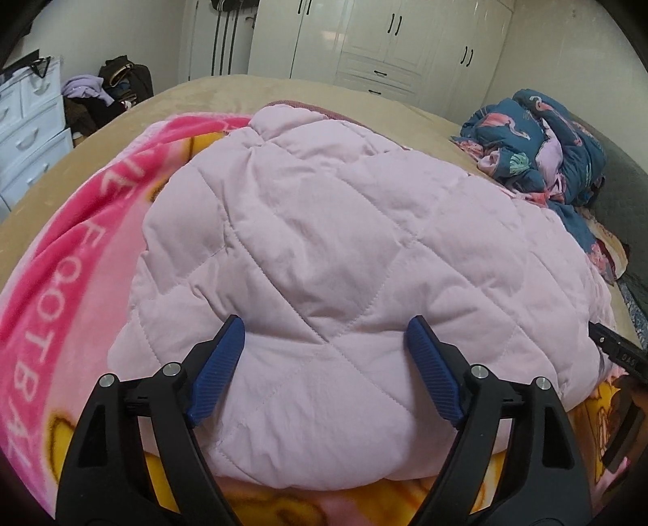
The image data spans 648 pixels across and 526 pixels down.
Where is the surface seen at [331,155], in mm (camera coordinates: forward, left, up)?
(175, -6, 76)

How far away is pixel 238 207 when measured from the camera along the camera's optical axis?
0.476ft

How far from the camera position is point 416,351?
10.2 cm

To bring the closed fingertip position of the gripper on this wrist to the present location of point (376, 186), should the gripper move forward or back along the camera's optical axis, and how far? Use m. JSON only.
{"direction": "forward", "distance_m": 0.025}

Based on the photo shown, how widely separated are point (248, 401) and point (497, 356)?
0.126m

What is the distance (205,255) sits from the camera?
139 mm

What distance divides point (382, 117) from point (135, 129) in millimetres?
793

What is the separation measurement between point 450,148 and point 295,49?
1830 millimetres

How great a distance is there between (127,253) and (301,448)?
0.214m

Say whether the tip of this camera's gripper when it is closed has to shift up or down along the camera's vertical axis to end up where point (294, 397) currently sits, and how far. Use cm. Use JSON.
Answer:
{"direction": "down", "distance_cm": 2.6}

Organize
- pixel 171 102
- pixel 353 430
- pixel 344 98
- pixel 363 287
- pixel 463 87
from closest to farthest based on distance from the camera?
pixel 353 430
pixel 363 287
pixel 171 102
pixel 344 98
pixel 463 87

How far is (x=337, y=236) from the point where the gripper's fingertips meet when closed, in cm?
4.7

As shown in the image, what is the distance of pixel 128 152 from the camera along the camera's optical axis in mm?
281

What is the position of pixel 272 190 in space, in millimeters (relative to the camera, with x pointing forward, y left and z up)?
(152, 32, 43)

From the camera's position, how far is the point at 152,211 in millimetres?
145

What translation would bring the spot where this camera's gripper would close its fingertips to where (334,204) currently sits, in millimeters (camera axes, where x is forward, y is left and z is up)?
(15, -6, 66)

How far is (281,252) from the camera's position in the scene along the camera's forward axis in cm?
12.8

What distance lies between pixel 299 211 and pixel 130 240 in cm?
17.9

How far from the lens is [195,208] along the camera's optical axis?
5.69 inches

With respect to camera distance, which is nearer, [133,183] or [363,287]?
[363,287]

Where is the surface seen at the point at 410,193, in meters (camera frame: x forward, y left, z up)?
(0.154, -0.057, 0.042)

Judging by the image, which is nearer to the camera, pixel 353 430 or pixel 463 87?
pixel 353 430

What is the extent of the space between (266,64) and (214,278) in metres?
2.398

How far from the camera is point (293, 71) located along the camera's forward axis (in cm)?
178.5

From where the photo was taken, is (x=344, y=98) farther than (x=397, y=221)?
Yes

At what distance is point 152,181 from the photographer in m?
0.245

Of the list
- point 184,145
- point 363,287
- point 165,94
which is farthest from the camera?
point 165,94
